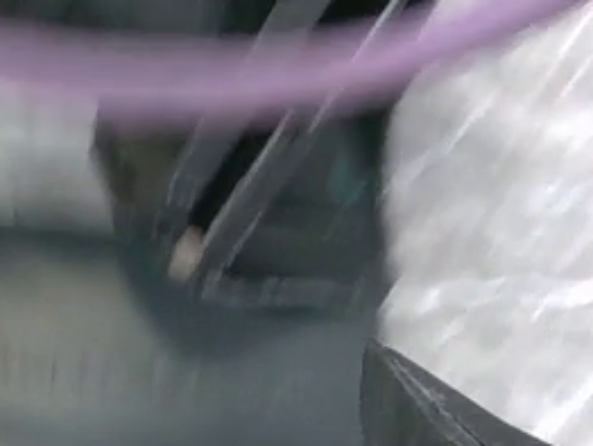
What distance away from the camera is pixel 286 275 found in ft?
0.810

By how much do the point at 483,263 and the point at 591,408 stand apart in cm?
6.1

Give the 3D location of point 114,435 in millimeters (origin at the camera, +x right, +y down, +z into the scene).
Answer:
(-54, 63, 258)

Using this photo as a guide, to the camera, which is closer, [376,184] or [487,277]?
[376,184]

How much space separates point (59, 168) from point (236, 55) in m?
0.127

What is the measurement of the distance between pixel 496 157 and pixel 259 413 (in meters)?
0.136

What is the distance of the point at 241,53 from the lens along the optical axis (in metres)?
0.196

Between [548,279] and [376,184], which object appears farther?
[548,279]

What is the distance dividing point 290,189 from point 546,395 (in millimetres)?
142

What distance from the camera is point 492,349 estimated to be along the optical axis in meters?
0.318

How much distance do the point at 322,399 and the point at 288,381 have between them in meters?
0.012

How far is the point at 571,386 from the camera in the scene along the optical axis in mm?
320

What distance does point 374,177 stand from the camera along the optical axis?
0.787 ft

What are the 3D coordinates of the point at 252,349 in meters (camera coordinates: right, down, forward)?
(-0.014, 0.039, 0.275)

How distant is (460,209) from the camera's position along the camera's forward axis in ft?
1.085

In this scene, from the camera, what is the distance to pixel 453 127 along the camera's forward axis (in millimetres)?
340

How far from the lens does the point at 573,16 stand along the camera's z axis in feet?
1.200

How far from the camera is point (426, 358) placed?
1.024ft

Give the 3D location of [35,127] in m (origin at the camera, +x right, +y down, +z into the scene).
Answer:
(-0.092, -0.034, 0.305)

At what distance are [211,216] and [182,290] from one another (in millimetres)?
70
